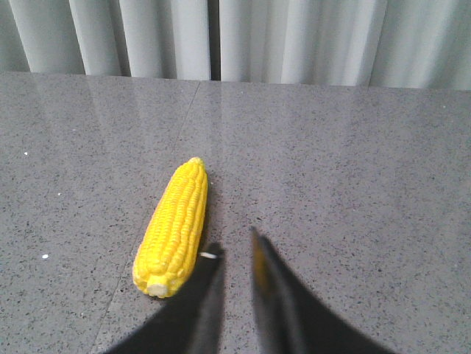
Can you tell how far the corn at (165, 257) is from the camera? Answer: 29.0 centimetres
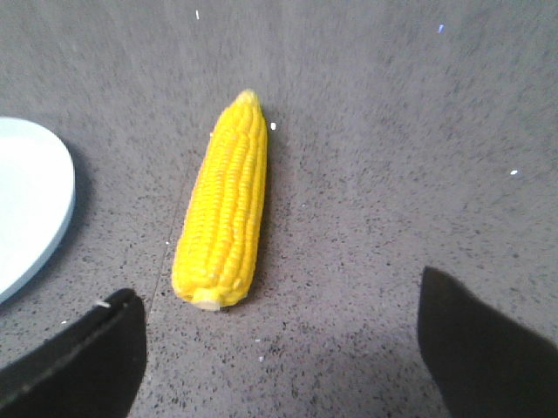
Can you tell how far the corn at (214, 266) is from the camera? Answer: 24.4 centimetres
